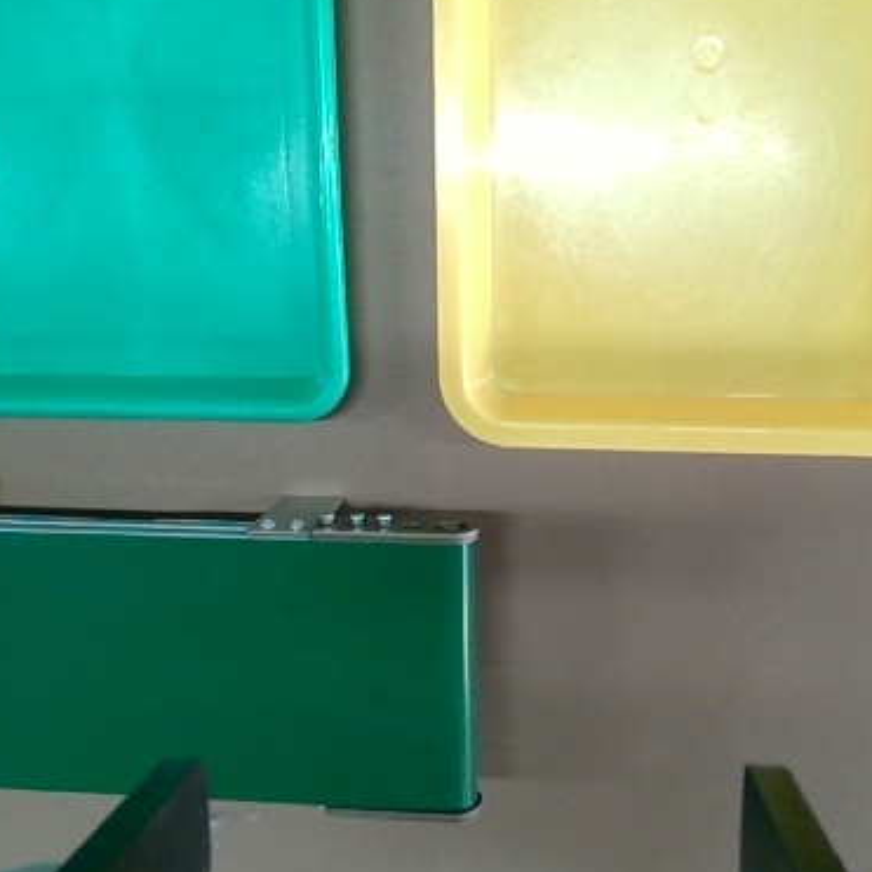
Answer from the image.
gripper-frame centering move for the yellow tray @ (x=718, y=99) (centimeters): right 10, then up 20
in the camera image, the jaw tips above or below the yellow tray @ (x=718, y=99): below
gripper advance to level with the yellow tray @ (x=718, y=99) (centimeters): 31
